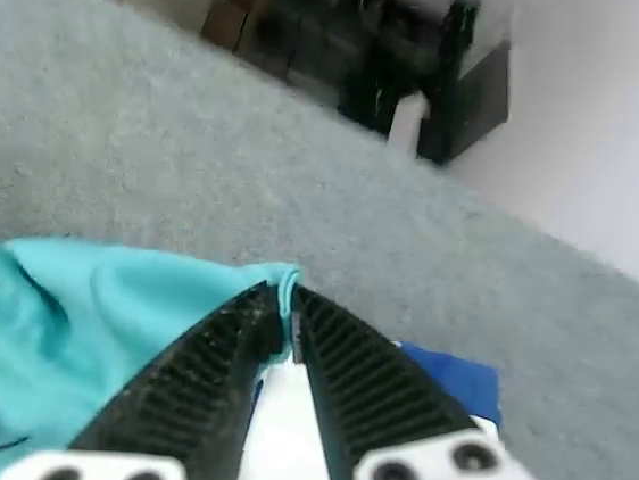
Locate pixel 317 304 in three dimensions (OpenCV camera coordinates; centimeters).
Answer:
(0.0, 1.6, 12.5)

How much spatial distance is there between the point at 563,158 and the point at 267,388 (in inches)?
26.45

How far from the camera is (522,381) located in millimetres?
427

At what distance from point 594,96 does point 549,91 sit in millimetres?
111

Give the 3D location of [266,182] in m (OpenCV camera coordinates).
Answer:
(-0.041, -0.044, 0.397)

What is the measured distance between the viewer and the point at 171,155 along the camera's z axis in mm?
373

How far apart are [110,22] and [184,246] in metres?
0.186

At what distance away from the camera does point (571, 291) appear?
481 mm

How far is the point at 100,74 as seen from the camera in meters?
0.372

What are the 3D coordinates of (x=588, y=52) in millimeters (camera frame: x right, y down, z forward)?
(443, -308, 847)

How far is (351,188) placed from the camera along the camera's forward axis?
0.426 meters

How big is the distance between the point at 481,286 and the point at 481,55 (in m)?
0.887

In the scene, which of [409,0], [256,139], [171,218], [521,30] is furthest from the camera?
[409,0]

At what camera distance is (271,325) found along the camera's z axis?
12.5 cm

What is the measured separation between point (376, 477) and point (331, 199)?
1.131 feet

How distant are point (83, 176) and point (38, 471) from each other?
0.303m

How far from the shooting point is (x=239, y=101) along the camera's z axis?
411 mm

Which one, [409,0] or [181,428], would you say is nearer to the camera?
[181,428]

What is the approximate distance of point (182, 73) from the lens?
39.9cm

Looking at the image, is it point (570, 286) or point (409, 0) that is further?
point (409, 0)

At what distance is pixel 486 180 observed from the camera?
951mm

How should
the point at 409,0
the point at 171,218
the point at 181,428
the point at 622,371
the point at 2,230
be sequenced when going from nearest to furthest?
the point at 181,428 → the point at 2,230 → the point at 171,218 → the point at 622,371 → the point at 409,0

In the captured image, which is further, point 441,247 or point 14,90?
point 441,247
